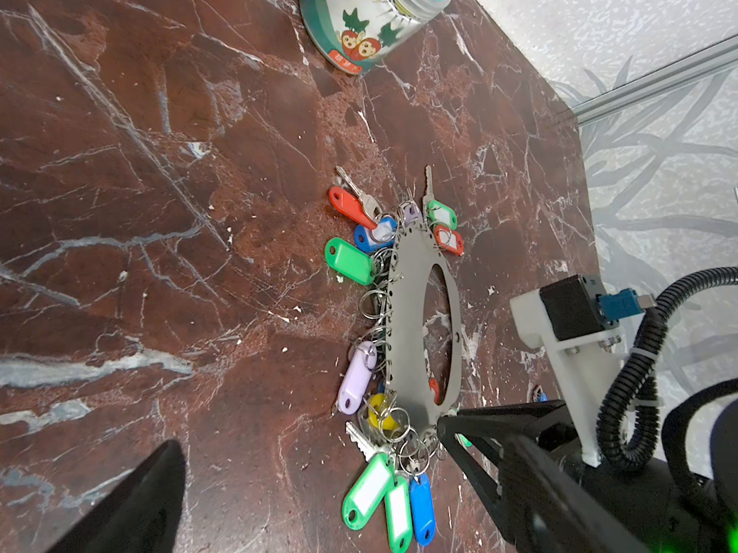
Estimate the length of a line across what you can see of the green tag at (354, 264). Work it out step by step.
Real span ~ 4.5 cm
Endpoints: (325, 246), (373, 276)
Apparent span = sqrt((373 - 325)**2 + (276 - 246)**2) = 57 px
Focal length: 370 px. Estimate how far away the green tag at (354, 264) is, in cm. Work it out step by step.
Distance from the camera = focal length * real span / apparent span = 370 * 4.5 / 57 = 29.2 cm
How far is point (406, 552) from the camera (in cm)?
26.6
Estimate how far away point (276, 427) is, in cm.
21.9
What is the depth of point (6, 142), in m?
0.161
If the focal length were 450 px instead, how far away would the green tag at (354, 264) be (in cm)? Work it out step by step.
Distance from the camera = focal length * real span / apparent span = 450 * 4.5 / 57 = 35.5 cm
